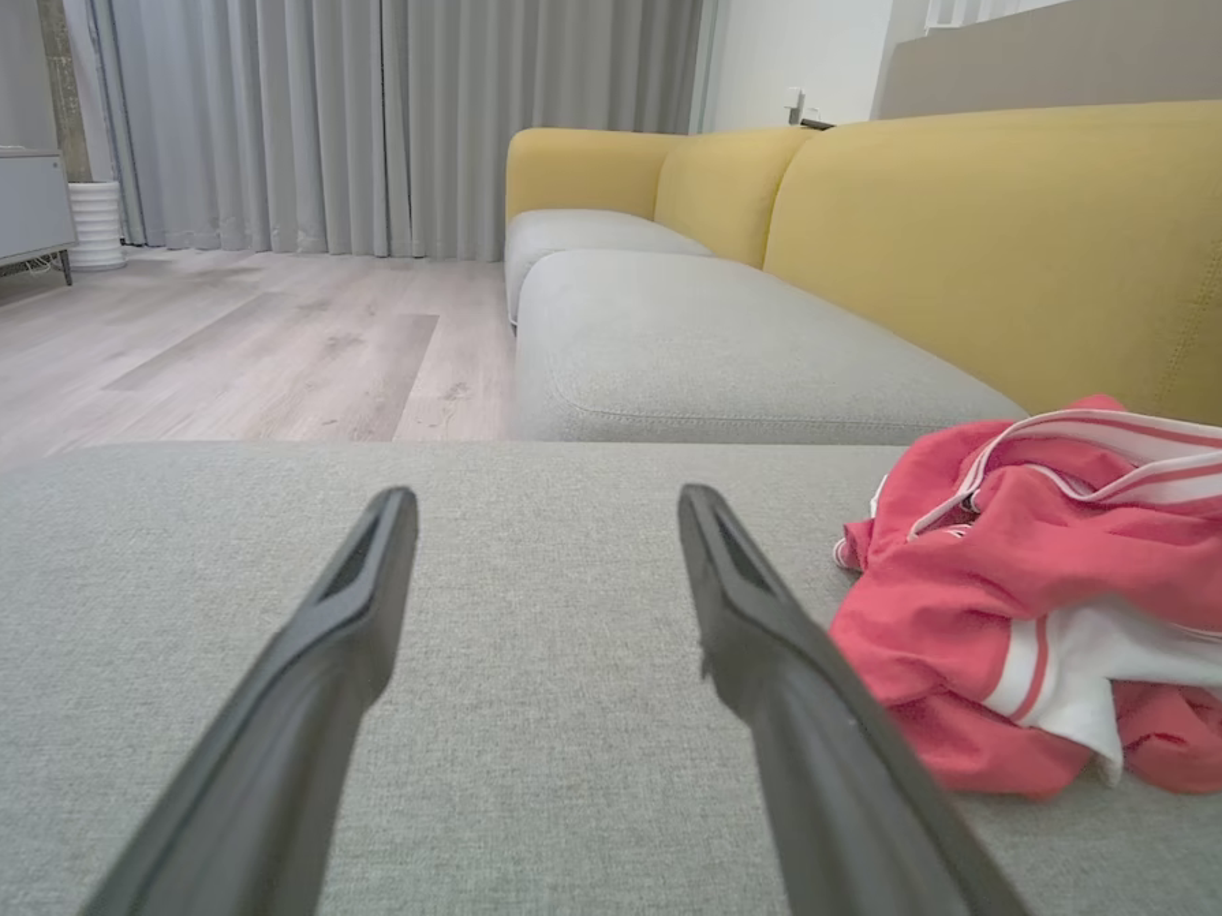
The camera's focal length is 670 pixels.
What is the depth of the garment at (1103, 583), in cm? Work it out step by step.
True span ≈ 13.8 cm
Endpoints: (1068, 410), (1144, 778)
Apparent span = √((1144 − 1068)² + (778 − 410)²) = 376 px
Depth = focal length × true span ÷ apparent span = 670 × 13.8 ÷ 376 = 24.6 cm
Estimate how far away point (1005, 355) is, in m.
0.85
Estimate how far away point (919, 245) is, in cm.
104.9
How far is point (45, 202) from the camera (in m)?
2.33
